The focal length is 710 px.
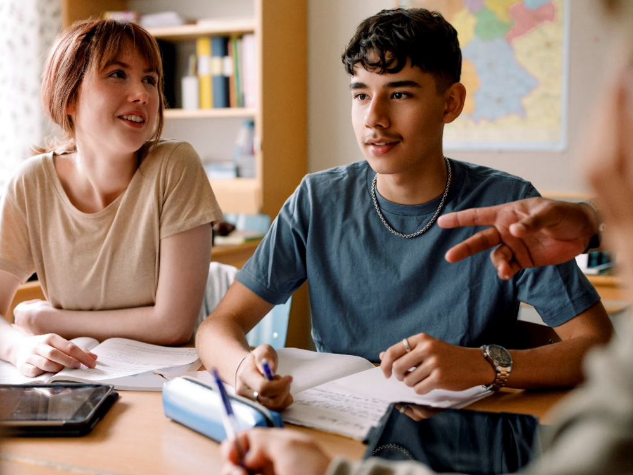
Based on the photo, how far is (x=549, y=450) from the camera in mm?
447

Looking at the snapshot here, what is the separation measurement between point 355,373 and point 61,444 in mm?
524

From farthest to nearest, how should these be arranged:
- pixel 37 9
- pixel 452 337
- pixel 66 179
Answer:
pixel 37 9, pixel 66 179, pixel 452 337

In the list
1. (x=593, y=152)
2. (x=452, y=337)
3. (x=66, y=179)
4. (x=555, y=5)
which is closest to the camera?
(x=593, y=152)

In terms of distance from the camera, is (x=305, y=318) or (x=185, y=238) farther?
(x=305, y=318)

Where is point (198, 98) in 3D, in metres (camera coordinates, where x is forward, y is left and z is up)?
(3.56, 0.59, 0.69)

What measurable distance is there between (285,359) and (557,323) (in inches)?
21.7

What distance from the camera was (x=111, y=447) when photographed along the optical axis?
0.95 m

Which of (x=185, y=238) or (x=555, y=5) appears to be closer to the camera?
(x=185, y=238)

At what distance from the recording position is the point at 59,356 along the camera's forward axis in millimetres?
1278

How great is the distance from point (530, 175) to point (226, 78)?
1515mm

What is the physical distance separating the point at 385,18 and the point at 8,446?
3.74ft

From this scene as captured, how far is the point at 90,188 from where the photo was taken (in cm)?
183

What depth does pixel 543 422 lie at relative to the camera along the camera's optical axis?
1.04 m

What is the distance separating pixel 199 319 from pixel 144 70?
2.16 feet

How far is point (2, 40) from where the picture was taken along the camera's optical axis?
361cm

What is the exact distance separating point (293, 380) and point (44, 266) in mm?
876

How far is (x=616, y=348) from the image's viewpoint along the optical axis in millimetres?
412

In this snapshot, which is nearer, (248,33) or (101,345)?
(101,345)

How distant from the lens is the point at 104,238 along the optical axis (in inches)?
69.6

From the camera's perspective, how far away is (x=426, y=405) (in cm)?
109

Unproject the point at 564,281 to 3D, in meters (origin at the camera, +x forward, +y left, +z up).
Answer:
(1.41, -0.49, -0.09)

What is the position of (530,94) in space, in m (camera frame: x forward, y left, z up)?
(3.19, -0.96, 0.64)
